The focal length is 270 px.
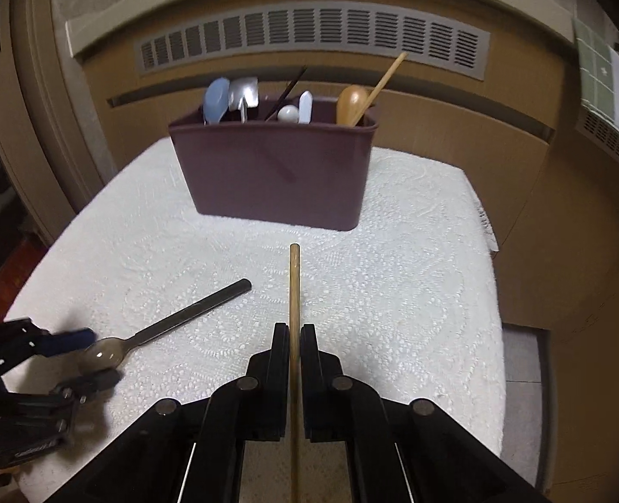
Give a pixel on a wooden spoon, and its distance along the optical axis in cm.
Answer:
(352, 103), 21.7 cm

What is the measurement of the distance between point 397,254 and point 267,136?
15.0 cm

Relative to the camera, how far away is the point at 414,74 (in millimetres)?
287

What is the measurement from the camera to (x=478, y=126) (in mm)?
305

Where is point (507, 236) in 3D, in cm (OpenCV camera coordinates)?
(39.4, -3.3, 41.7)

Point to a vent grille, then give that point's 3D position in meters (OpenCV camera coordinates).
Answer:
(313,34), at (0.011, -0.303, 0.279)

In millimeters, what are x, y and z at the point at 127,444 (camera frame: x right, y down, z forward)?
(-47, 51, 43)

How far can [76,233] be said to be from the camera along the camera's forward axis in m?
0.26

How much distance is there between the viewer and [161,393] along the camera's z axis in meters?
0.14

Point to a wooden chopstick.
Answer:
[295, 280]

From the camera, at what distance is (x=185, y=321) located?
0.18 m

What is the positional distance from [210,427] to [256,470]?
10.3 cm

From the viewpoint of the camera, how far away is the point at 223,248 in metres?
0.24

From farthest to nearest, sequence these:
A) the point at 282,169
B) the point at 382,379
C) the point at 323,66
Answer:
the point at 323,66, the point at 282,169, the point at 382,379

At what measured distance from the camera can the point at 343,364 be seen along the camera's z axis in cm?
16.6

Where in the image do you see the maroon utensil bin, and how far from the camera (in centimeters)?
(275, 171), 21.5 centimeters

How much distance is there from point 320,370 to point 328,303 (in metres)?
0.11

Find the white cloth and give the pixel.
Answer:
(404, 293)

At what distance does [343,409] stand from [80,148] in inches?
28.02

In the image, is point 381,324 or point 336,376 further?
point 381,324

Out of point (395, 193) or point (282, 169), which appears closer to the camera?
point (282, 169)

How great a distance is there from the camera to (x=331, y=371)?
9.0 centimetres
